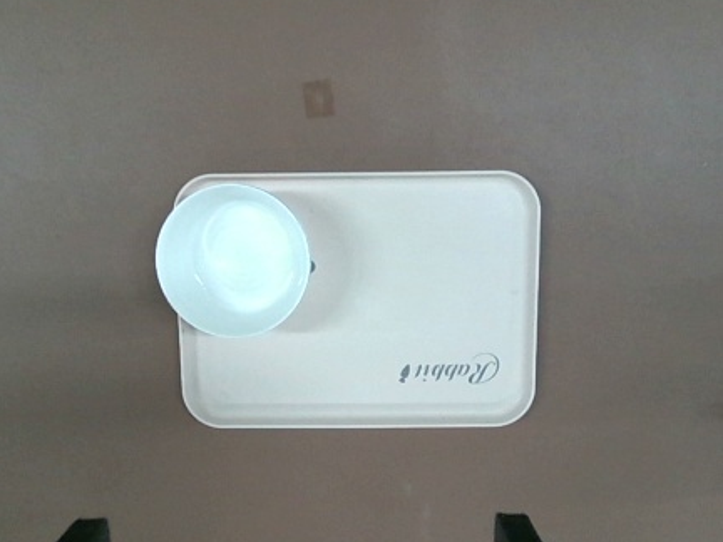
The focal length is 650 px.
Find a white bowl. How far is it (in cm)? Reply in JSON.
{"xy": [231, 250], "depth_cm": 53.7}
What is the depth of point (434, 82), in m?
0.534
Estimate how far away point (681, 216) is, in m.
0.545
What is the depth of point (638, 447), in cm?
57.3
